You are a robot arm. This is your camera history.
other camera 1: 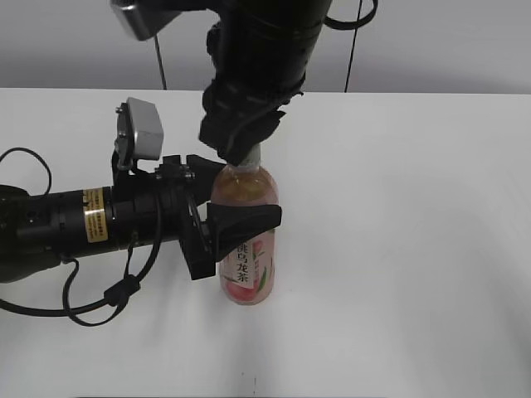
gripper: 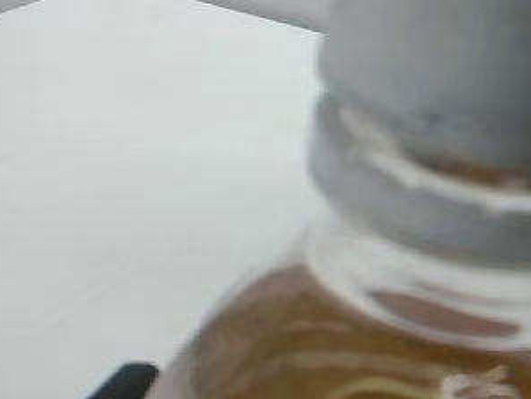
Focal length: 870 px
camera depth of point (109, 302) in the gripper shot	37 centimeters
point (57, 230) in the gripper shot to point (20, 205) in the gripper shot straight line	3 centimeters
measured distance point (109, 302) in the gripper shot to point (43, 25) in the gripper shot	32 centimeters
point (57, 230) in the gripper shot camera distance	41 centimeters
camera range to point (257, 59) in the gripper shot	62 centimeters
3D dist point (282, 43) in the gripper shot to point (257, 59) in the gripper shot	4 centimeters
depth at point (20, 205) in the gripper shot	43 centimeters
